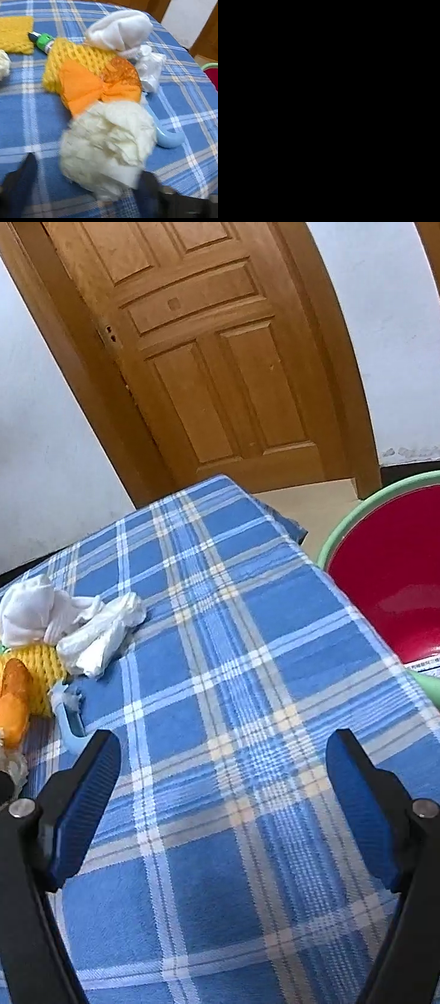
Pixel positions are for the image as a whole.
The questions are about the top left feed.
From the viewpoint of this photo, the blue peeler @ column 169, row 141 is 15.5 cm away.
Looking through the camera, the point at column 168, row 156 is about 15.9 cm away.
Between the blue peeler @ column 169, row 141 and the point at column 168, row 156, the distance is 1.7 cm.
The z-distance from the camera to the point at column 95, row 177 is 9.6 cm.
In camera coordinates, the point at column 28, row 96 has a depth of 15.0 cm.
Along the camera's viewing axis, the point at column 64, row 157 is 10.1 cm out.
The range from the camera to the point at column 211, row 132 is 20.2 cm.
